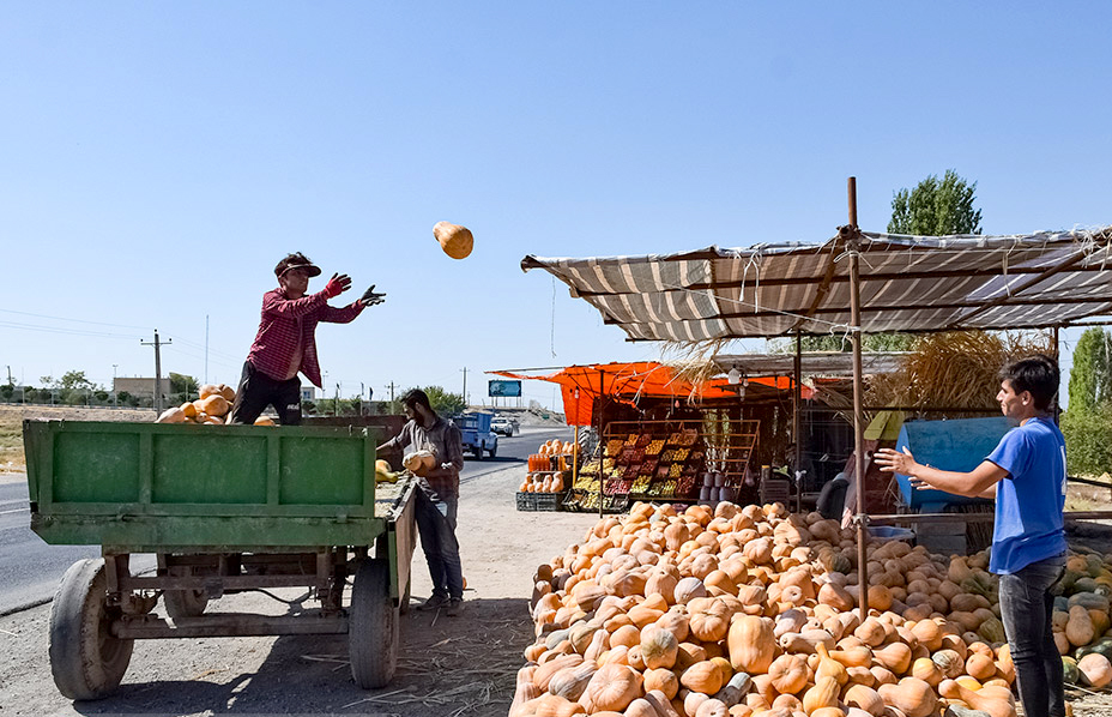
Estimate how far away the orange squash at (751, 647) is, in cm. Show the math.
Edges: (752, 615), (752, 674)
Real size ≈ 30.2 cm
Apparent size = 674 - 615 = 59 px
Focal length ≈ 820 px
Distance from the camera = focal length × real size / apparent size = 820 × 30.2 / 59 = 419.7 cm
